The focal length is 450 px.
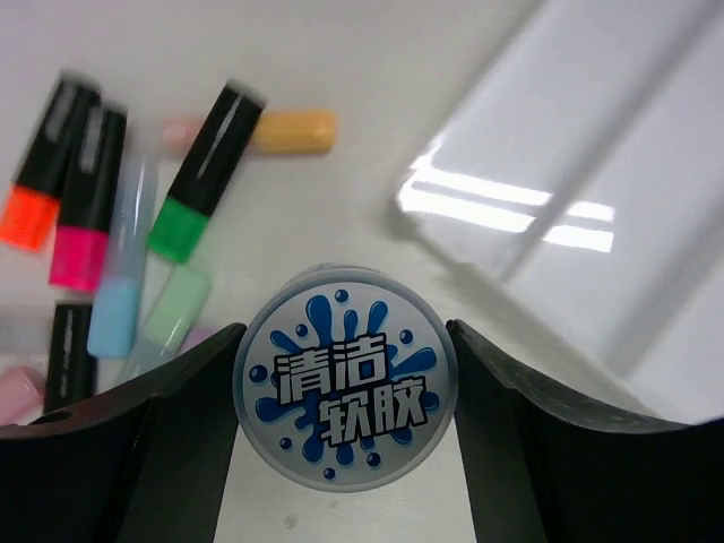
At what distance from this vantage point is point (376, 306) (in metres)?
0.12

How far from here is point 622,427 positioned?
2.39 inches

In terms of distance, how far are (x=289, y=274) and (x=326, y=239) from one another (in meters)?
0.03

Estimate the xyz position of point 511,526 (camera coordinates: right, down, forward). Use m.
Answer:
(0.027, 0.047, 0.082)

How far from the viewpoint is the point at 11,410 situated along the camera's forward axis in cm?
25.1

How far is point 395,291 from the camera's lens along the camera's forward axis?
0.12 m

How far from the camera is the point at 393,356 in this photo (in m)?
0.12

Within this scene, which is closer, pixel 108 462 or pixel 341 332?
pixel 108 462

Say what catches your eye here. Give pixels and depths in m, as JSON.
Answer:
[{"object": "round tub", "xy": [343, 390], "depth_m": 0.118}]

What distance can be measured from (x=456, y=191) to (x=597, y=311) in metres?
0.11

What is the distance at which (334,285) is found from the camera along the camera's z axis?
0.12 m

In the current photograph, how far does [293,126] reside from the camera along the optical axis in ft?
0.83

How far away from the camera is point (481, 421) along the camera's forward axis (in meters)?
0.10

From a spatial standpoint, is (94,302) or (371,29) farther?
(371,29)

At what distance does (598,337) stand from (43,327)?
12.80 inches

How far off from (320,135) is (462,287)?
12.0 centimetres

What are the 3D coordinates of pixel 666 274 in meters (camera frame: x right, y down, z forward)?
(0.178, 0.000, 0.260)
